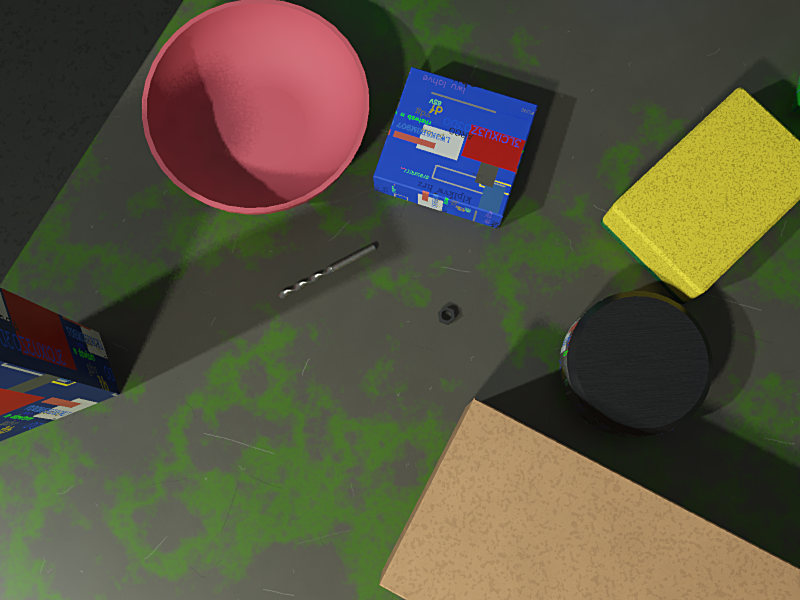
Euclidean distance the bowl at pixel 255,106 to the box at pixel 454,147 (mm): 135
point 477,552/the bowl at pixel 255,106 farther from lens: bowl at pixel 255,106
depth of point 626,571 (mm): 464
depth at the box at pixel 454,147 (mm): 552
